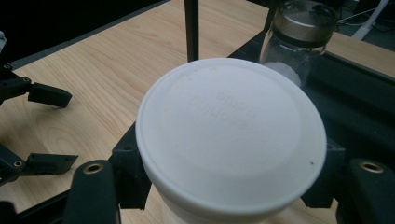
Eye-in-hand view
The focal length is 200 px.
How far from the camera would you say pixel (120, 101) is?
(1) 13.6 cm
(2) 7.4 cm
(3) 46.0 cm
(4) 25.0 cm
(4) 25.0 cm
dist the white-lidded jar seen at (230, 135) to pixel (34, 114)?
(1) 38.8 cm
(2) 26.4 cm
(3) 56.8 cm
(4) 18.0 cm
(2) 26.4 cm
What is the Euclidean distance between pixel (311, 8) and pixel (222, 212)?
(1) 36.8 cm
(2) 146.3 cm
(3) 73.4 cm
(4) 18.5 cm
(4) 18.5 cm
